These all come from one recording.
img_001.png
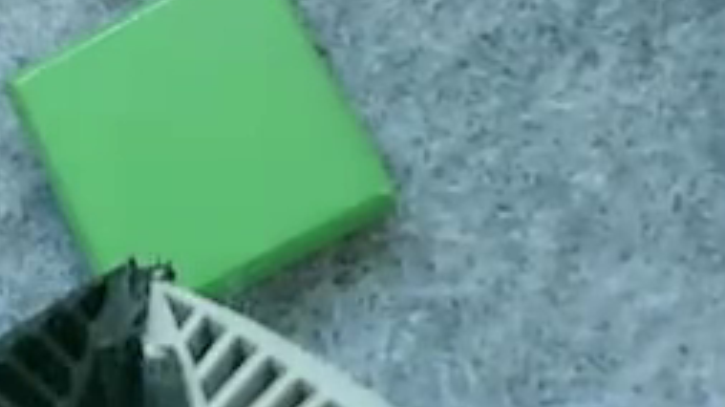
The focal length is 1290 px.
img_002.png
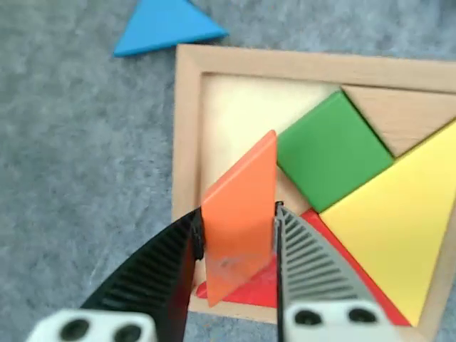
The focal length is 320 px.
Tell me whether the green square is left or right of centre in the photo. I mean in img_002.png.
right
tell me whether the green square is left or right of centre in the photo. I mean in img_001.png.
left
